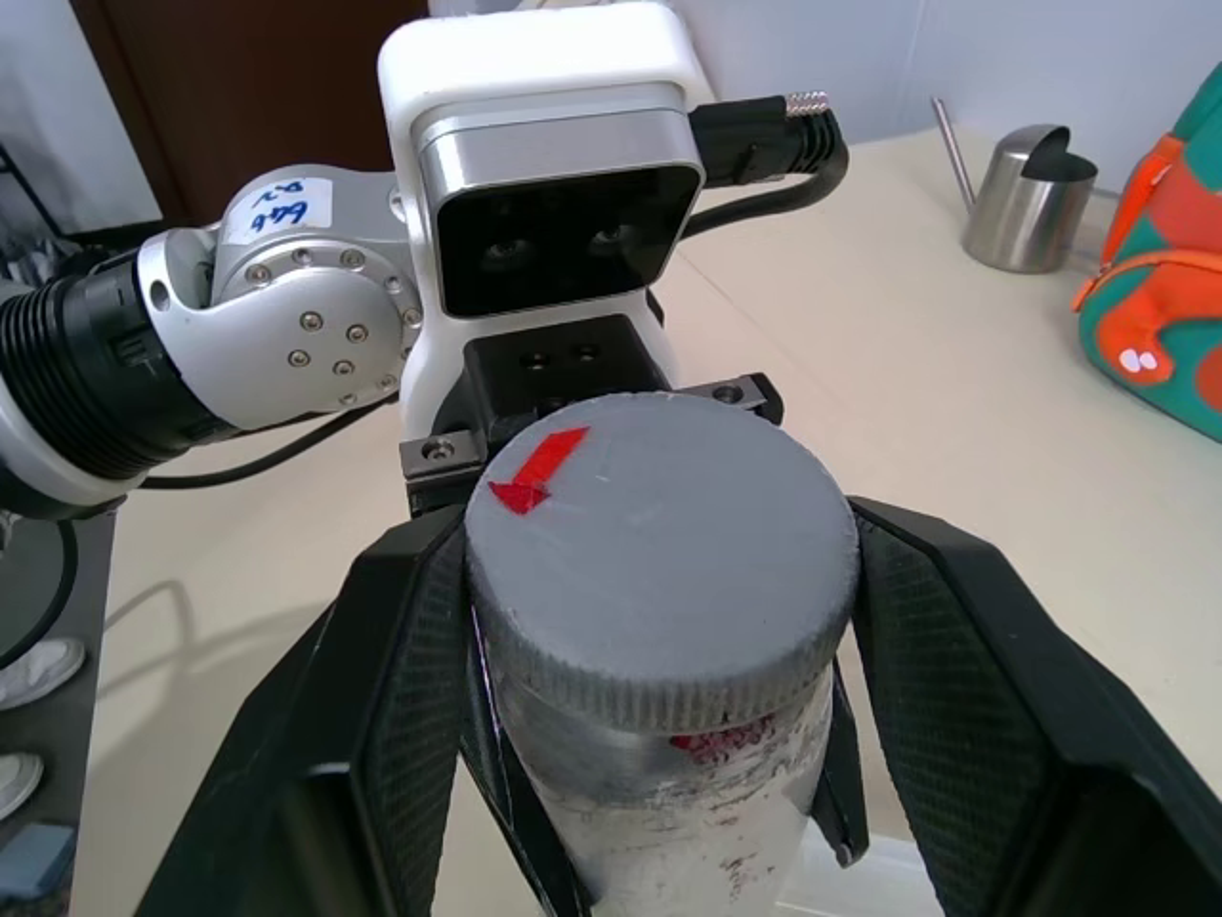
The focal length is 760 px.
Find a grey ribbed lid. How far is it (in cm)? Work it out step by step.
Pixel: (673, 593)
Opposite edges: (468, 563), (856, 563)
Apparent span = 856 - 468 = 388 px
Real span ≈ 4.5 cm
Distance from the camera = focal length × real span / apparent span = 760 × 4.5 / 388 = 8.8 cm
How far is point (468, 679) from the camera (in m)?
0.097
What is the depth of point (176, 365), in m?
0.189
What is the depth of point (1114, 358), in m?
0.459
